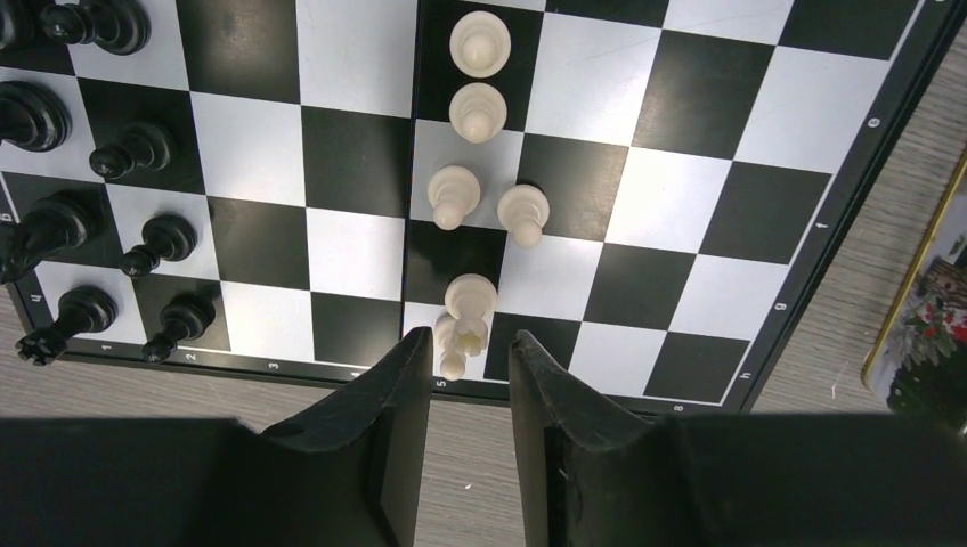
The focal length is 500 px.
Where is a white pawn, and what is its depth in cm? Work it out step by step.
Position in the image: (454, 185)
Edge pixels: (433, 213), (472, 173)
Span in the image = √((472 − 433)² + (213 − 173)²) = 56 px
True span ≈ 1.7 cm
Depth = focal length × true span ÷ span in the image = 500 × 1.7 ÷ 56 = 15.2 cm
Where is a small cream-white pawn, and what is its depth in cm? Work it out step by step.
Position in the image: (521, 207)
Edge pixels: (505, 193), (542, 230)
Span in the image = √((542 − 505)² + (230 − 193)²) = 52 px
True span ≈ 1.6 cm
Depth = focal length × true span ÷ span in the image = 500 × 1.6 ÷ 52 = 15.4 cm
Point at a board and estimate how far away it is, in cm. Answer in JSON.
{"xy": [706, 120], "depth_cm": 14.1}
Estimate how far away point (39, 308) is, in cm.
17.9
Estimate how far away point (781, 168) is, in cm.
14.7
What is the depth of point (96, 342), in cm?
18.6
